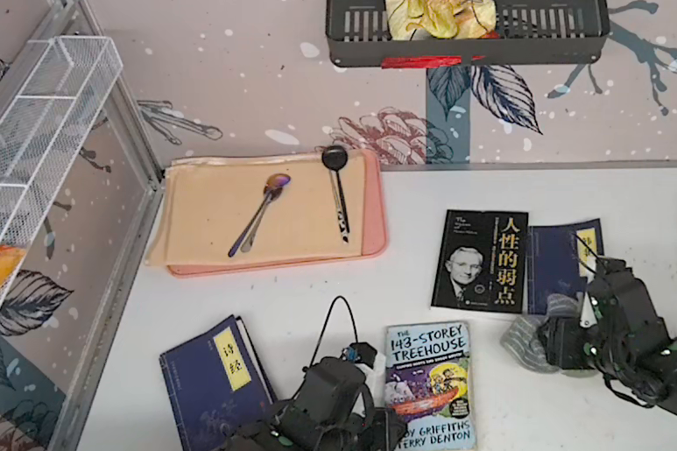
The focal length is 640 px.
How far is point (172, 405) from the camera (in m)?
0.903
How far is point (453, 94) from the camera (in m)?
1.177
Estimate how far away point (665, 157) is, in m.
1.281
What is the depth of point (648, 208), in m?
1.167
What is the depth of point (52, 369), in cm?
96.1
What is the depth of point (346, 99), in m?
1.171
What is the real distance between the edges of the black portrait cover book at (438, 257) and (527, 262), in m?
0.148
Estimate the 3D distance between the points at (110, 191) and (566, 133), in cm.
85.4
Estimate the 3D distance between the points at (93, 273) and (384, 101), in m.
0.612
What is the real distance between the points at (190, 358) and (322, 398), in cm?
35.6
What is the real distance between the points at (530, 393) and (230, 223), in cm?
60.6
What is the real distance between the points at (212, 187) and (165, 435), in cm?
47.9
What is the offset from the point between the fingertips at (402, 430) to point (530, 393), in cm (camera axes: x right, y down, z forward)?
18.3, -4.0, 4.0
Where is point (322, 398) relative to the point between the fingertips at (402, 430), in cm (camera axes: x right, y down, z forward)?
-7.9, -9.7, -19.2
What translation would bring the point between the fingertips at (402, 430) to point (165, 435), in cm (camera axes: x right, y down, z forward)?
-33.4, 1.4, 2.1
